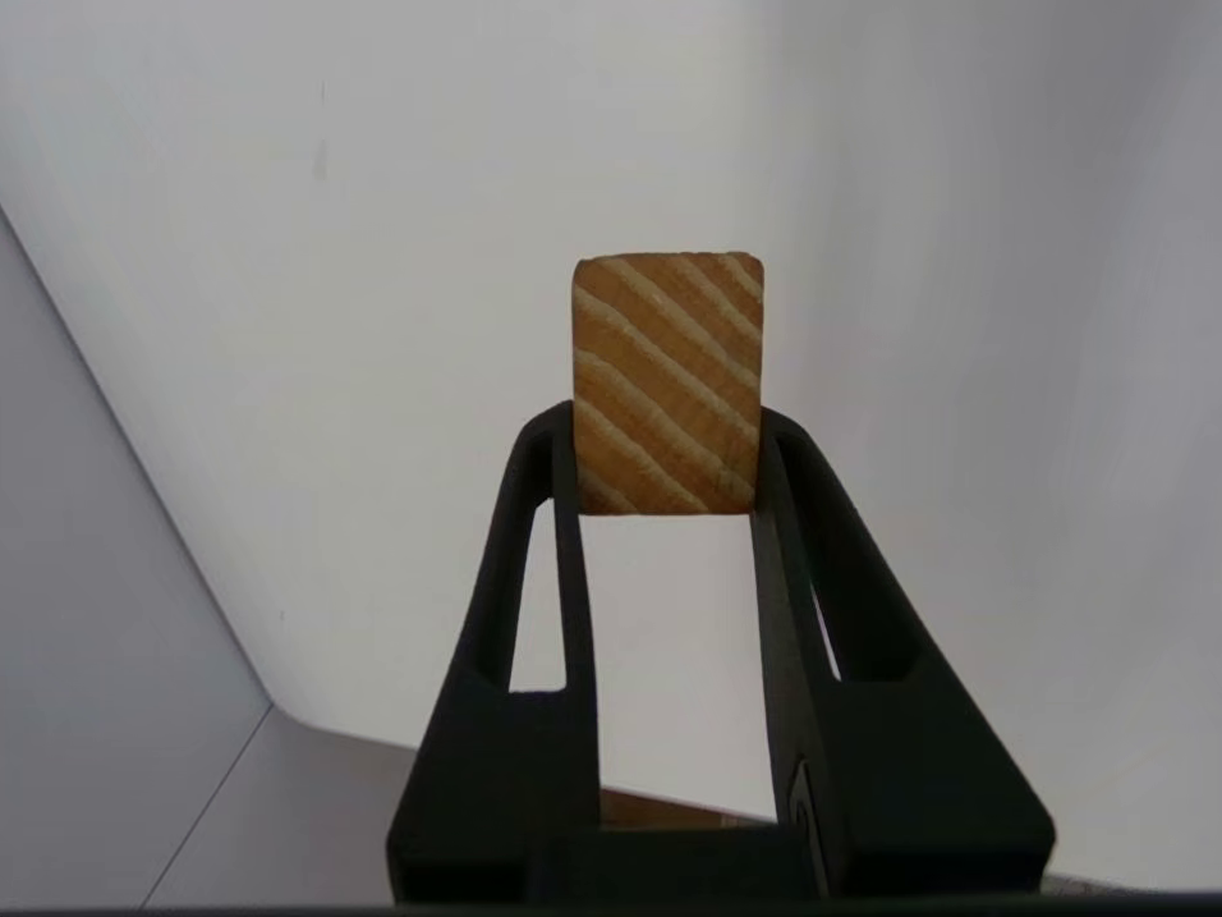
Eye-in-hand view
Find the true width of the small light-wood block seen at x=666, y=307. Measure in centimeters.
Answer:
2.5 cm
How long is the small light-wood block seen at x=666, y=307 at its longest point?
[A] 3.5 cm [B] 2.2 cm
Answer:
[A]
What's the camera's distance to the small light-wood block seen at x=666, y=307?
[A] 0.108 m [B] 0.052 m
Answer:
[A]
